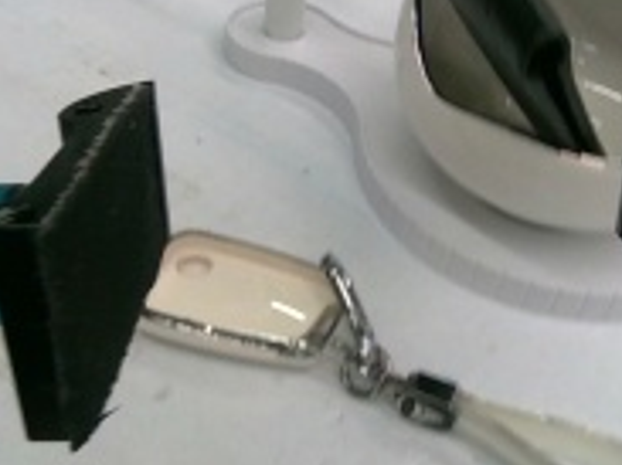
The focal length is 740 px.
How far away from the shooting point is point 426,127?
0.842 ft

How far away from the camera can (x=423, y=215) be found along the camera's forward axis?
0.28 m

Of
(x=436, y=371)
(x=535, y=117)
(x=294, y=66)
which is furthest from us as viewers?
(x=294, y=66)

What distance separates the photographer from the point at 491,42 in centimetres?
20.2

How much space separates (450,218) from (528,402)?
74 mm

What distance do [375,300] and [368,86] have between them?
0.12m

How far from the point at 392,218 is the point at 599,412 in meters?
0.10

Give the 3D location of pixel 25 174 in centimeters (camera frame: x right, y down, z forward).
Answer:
(-11.3, -2.3, 29.7)

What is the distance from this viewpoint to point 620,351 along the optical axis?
0.26 m

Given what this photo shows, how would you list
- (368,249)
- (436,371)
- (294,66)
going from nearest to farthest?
(436,371)
(368,249)
(294,66)

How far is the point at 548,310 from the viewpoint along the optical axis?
0.27 metres

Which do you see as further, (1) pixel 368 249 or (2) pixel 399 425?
(1) pixel 368 249

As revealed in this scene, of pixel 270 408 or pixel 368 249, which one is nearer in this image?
pixel 270 408

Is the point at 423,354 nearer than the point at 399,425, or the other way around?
the point at 399,425

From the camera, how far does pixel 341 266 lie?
0.839 ft

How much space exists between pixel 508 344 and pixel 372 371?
5.4 centimetres

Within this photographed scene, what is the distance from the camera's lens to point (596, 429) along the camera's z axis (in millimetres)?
235

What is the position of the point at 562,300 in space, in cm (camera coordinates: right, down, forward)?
(9.0, 2.4, 26.2)

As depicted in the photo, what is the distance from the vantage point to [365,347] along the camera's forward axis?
0.24 metres

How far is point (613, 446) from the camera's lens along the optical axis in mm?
222

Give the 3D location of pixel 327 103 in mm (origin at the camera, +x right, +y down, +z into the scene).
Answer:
(8, -60, 340)

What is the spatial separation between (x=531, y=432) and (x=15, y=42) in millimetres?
297

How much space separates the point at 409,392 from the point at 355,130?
13.3 centimetres
